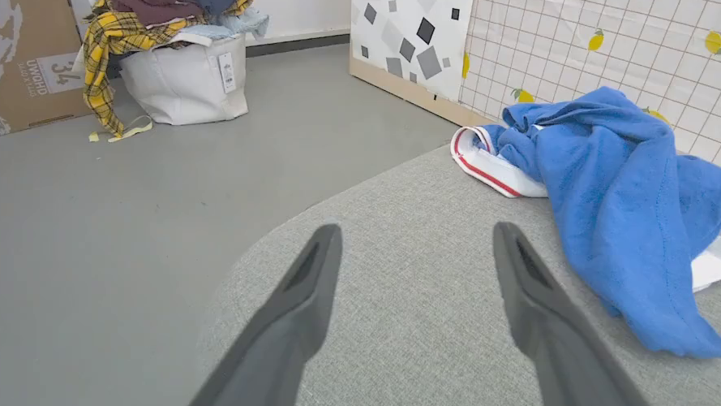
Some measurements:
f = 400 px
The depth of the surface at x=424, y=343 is 227mm.
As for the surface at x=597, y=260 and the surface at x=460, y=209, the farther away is the surface at x=460, y=209.
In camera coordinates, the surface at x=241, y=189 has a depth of 1044mm.
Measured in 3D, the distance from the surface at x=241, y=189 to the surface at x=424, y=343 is 892mm.
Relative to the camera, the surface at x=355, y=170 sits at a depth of 1107mm.
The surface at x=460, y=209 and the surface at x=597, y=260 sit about 121mm from each other.
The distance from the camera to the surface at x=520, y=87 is 1077mm.
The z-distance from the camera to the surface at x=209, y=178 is 1080mm.
